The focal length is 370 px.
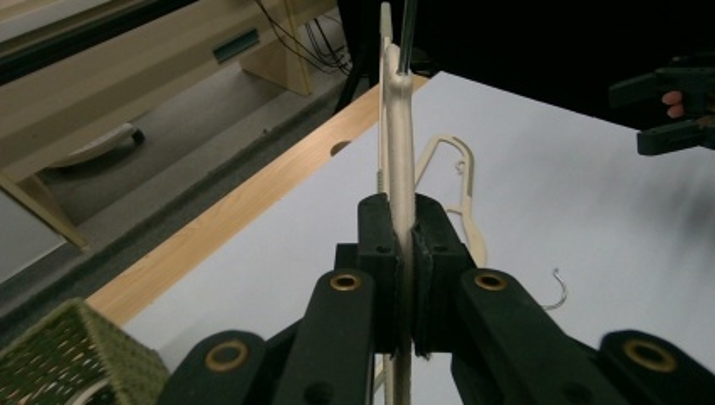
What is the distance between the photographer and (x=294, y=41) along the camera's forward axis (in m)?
1.615

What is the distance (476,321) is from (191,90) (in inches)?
89.28

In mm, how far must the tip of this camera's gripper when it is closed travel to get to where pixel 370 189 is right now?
389

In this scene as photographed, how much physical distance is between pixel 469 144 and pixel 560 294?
24.8 cm

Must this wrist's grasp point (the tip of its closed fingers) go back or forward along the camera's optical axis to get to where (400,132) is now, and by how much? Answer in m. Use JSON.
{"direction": "back", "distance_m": 0.023}

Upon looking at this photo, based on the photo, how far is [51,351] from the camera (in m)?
0.300

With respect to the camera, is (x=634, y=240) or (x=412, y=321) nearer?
(x=412, y=321)

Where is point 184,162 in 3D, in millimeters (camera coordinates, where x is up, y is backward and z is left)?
(175, -1607, 765)

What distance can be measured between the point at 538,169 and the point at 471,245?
0.522 feet

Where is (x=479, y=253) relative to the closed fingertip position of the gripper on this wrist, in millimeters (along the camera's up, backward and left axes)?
(-50, -296, -127)

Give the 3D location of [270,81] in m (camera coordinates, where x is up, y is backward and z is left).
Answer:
(0.647, -1.960, 0.470)

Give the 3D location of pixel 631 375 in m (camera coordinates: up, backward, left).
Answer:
(-0.025, -0.052, -0.039)

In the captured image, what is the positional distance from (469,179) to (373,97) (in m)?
0.287

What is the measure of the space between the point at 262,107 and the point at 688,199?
5.575 ft

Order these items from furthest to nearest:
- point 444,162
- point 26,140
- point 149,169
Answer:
point 149,169 → point 26,140 → point 444,162

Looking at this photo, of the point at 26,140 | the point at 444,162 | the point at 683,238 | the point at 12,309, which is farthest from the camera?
the point at 12,309

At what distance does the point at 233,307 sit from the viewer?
0.410 metres

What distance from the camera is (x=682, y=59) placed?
14.27 inches

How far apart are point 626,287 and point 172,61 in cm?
146.3

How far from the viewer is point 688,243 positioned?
387 mm

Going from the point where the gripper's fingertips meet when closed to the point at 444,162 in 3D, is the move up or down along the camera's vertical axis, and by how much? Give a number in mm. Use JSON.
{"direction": "up", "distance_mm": 63}

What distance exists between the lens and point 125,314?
444mm

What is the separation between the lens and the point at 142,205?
1466 millimetres

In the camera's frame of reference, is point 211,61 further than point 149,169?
No

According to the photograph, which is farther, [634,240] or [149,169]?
[149,169]

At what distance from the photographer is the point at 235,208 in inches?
21.36

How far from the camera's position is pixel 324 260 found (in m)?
0.436
